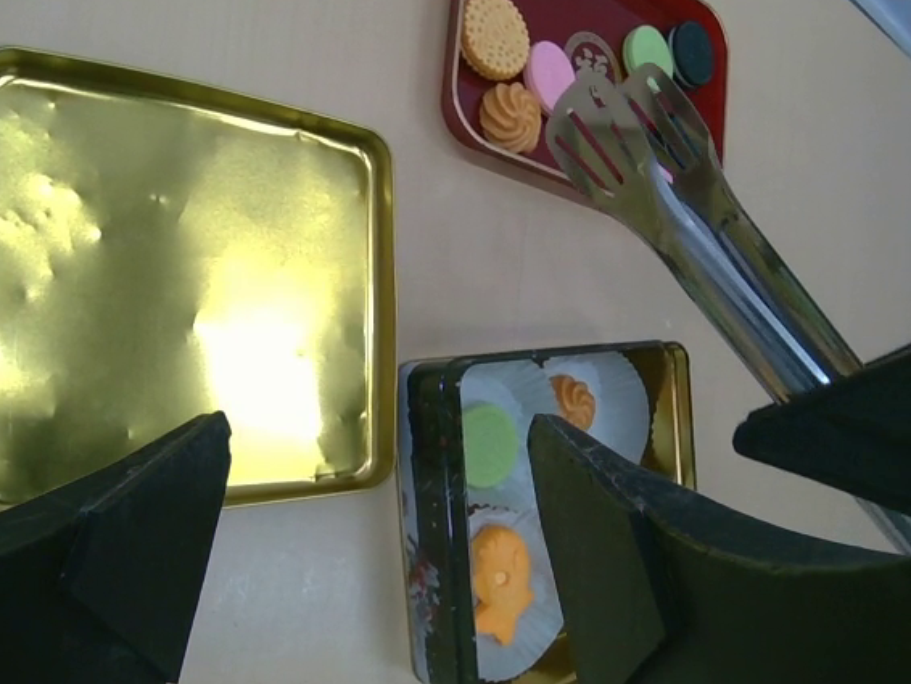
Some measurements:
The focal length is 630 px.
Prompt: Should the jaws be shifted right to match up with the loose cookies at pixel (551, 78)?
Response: yes

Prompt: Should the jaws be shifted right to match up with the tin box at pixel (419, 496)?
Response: yes

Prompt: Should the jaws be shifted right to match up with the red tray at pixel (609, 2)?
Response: yes

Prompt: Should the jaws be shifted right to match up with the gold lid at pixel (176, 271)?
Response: no

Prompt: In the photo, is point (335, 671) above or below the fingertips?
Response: In the photo, point (335, 671) is below the fingertips.

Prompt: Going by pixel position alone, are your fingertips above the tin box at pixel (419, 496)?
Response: Yes.

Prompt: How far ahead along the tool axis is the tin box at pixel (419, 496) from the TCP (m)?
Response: 0.056 m in the pointing direction.

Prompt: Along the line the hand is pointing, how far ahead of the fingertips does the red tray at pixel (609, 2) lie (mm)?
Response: Approx. 354 mm.

